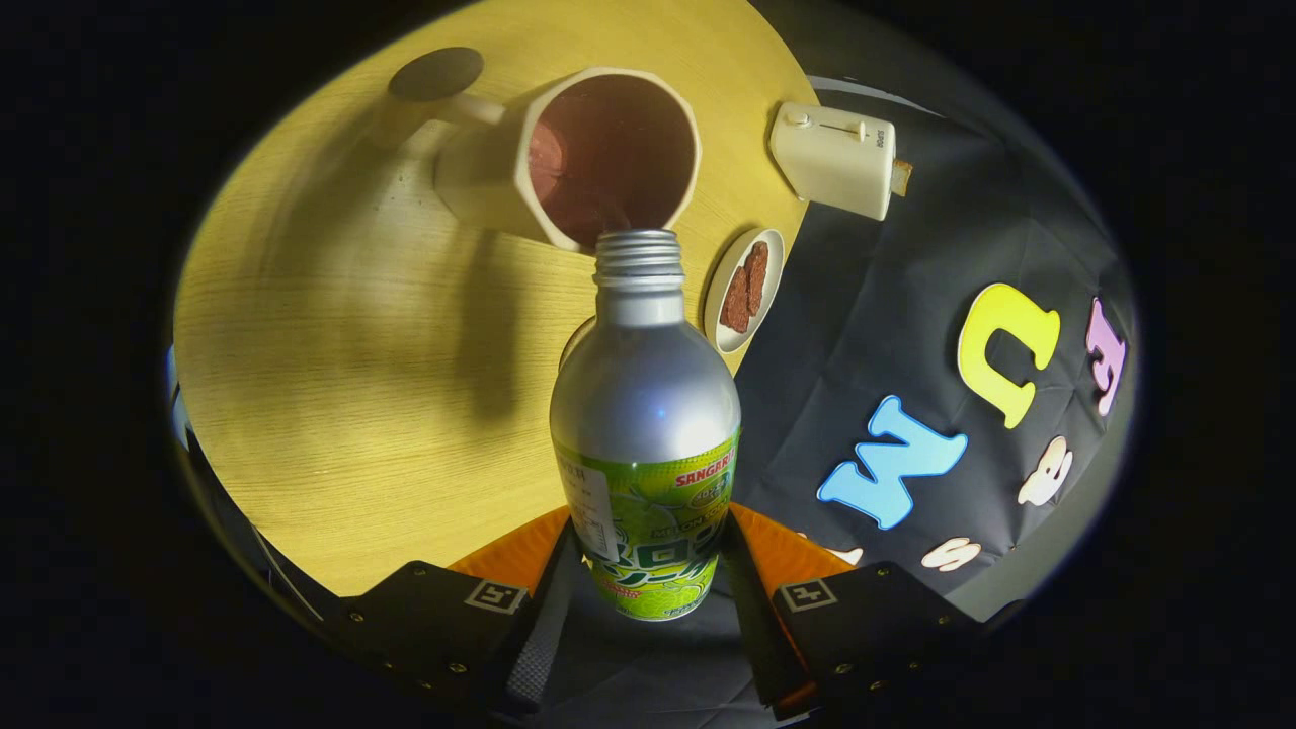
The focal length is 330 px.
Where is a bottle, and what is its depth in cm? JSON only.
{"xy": [645, 413], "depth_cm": 8.4}
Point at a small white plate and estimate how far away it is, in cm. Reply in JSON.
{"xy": [726, 340], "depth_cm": 49.8}
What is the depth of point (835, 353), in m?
0.639
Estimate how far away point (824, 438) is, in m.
0.674
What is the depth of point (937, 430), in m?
0.533
